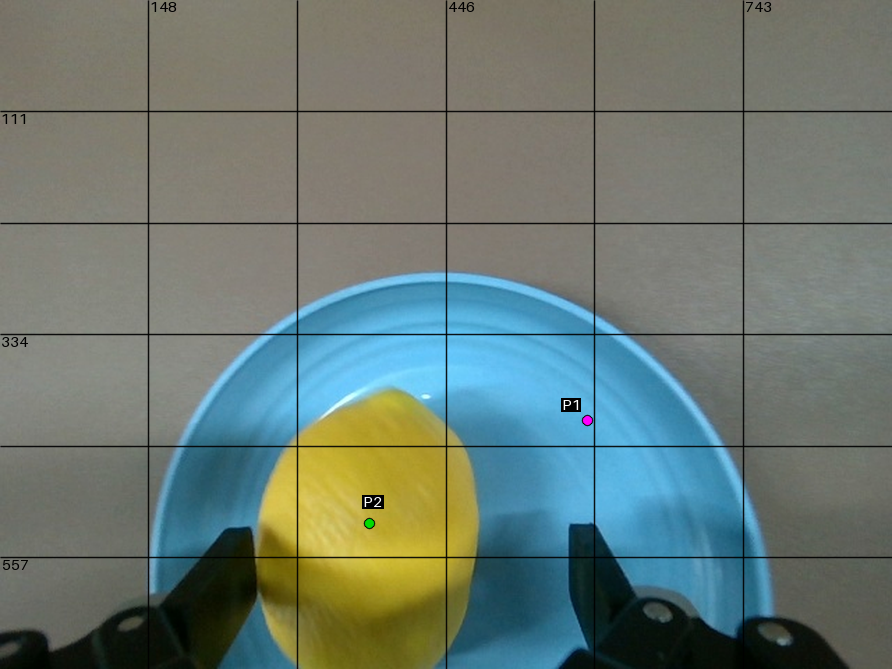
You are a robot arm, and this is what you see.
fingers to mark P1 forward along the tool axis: 0.5 inches.
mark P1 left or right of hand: Right.
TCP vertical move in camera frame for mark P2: Up.
